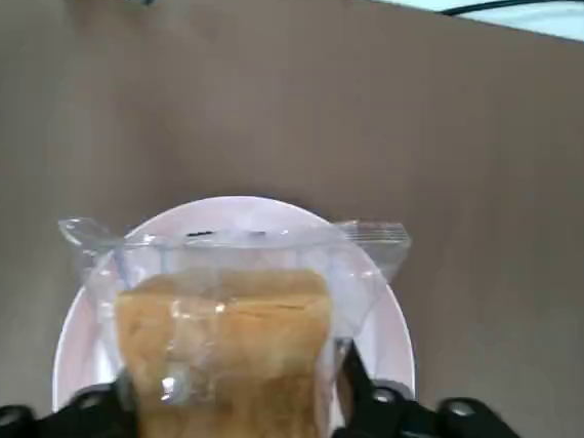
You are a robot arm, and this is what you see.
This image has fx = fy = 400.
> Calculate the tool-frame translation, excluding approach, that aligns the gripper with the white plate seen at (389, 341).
right: 2.8 in, down: 0.8 in
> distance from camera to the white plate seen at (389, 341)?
~8.2 in
